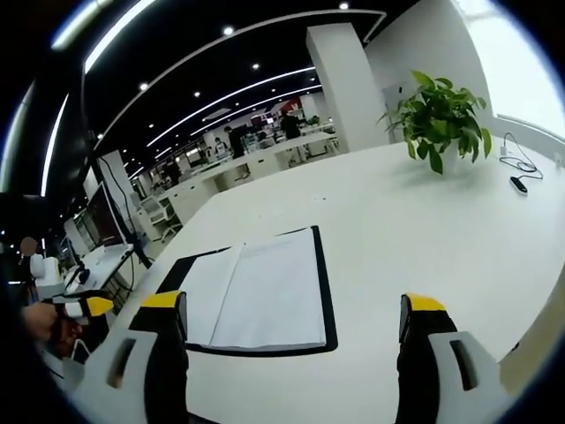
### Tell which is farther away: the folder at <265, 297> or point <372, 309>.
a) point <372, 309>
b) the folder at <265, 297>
b

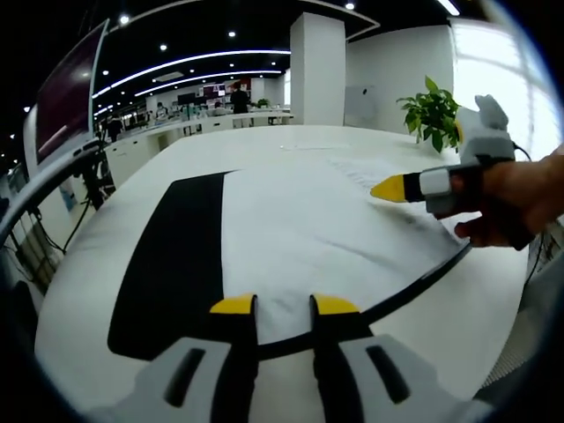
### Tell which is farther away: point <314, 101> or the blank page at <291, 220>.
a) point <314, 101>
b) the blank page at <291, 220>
a

